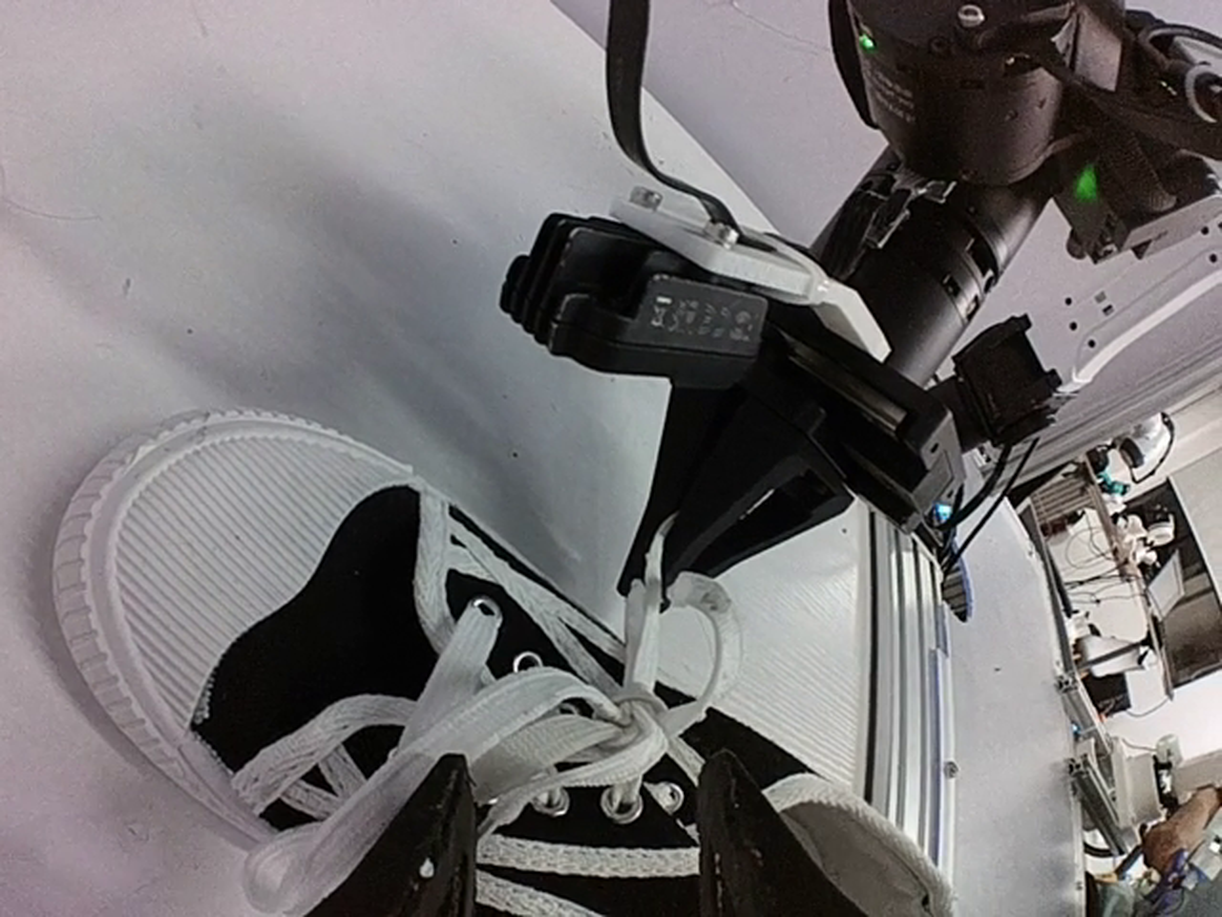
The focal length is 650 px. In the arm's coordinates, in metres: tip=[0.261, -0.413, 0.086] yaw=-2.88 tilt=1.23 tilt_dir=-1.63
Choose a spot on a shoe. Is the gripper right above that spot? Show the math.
Shoe: pixel (298, 629)
Where the gripper would land: (524, 787)
Offset right in the image ≈ -0.041 m
Offset up in the image ≈ 0.024 m
Image right, in the arm's axes = (cos(yaw), sin(yaw)) = (cos(-2.88), sin(-2.88)) = (-0.966, -0.259)
Image up, in the arm's axes = (-sin(yaw), cos(yaw)) = (0.259, -0.966)
Move = offset right × image right + offset up × image up = -0.041 × (-0.966, -0.259) + 0.024 × (0.259, -0.966) = (0.046, -0.013) m
New position = tip + move = (0.261, -0.413) + (0.046, -0.013) = (0.307, -0.426) m
Length of the move = √(0.046² + (-0.013)²) = 0.048 m
Lined up (within 0.02 m)? 0.048 ≥ 0.02, so no
